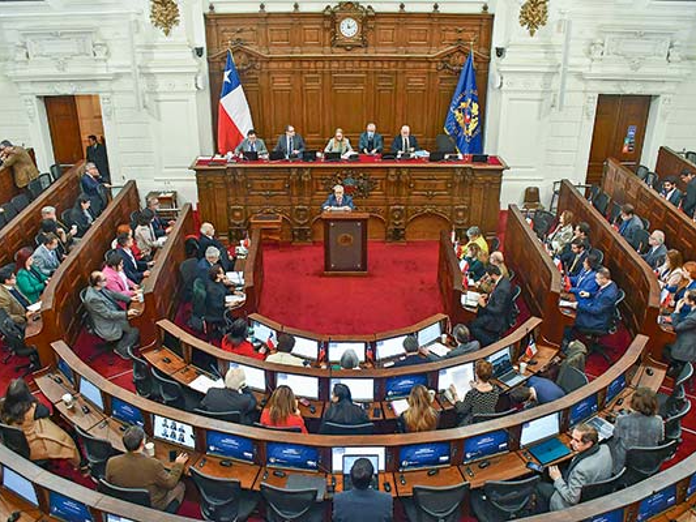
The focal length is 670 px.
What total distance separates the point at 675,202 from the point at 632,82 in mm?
3085

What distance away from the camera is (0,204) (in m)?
11.6

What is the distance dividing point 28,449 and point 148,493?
133cm

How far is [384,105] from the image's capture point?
1320 cm

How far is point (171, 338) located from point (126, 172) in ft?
23.0

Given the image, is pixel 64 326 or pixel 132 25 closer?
pixel 64 326

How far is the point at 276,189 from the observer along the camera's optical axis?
11374 millimetres

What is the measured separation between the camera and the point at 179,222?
990 cm

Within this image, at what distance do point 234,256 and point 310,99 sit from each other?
3867 millimetres

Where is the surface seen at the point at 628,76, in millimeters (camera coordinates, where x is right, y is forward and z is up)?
(5393, 12833, 3549)

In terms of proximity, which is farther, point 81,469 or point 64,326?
point 64,326

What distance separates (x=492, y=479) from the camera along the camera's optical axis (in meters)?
5.38

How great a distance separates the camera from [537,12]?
12152 mm

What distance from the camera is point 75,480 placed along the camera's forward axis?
619 cm

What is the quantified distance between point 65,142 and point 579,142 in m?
10.5

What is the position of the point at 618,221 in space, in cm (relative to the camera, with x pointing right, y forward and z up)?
(436, 1078, 64)

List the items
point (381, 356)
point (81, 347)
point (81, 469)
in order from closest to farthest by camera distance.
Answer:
point (81, 469)
point (381, 356)
point (81, 347)

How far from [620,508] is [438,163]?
7.47m

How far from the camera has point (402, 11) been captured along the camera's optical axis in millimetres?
12485

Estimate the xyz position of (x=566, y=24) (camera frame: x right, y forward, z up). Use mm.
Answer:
(4016, 12301, 4364)

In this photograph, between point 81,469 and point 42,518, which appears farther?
point 81,469

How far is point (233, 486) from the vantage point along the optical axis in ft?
16.4

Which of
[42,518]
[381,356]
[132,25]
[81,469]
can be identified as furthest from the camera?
[132,25]
